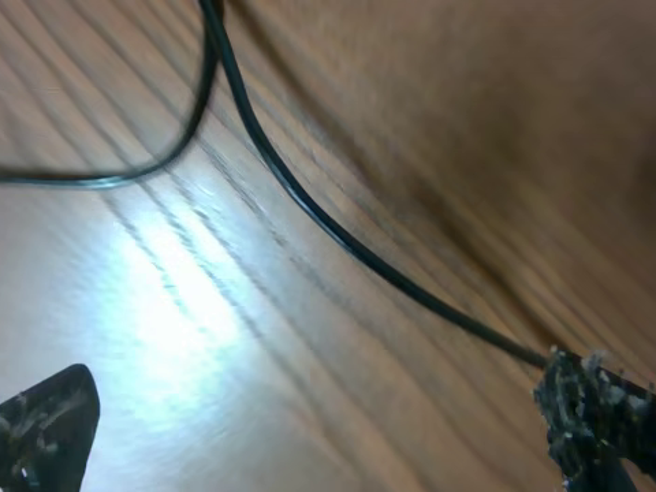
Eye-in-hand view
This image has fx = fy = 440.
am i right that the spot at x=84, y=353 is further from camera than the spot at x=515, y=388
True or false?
True.
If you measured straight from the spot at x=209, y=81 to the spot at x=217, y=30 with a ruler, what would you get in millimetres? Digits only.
17
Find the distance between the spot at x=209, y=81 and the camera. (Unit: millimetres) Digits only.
157
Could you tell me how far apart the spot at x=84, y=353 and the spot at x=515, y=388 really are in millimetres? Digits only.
182
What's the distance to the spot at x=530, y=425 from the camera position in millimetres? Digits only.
167
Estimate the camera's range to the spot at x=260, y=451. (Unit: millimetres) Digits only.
191
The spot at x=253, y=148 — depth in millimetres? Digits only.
160
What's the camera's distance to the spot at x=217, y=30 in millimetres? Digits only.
151
